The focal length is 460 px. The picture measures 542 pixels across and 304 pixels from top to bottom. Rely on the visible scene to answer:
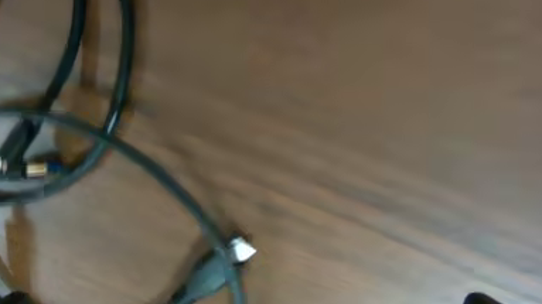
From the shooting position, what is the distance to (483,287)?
18.9 centimetres

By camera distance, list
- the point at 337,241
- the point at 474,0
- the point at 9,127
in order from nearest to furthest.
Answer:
1. the point at 474,0
2. the point at 337,241
3. the point at 9,127

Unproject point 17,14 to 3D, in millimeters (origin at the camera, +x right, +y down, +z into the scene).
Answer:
(-119, -65, 209)

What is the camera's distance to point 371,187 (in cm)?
19.1

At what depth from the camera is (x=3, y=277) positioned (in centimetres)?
23.4

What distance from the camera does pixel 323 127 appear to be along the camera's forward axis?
0.19 m

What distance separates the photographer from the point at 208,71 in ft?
0.64

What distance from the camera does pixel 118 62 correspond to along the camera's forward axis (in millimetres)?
203

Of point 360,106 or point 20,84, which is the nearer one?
point 360,106

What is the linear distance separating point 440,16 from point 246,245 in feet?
0.40

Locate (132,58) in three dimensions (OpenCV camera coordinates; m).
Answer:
(-0.062, -0.041, 0.201)

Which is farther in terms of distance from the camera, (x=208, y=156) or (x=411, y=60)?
(x=208, y=156)

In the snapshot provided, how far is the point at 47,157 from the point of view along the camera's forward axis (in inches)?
8.57

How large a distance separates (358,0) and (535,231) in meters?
0.11

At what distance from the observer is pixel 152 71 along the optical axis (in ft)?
0.66

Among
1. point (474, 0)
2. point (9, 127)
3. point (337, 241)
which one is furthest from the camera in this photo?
point (9, 127)

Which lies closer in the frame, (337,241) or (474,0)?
(474,0)

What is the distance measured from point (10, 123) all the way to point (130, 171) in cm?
6.8

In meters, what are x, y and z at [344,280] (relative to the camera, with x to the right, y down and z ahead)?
(0.031, 0.056, 0.199)

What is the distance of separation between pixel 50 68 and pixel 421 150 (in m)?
0.17

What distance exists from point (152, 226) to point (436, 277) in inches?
4.99

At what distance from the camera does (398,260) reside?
0.635ft

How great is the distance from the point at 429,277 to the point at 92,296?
0.525ft
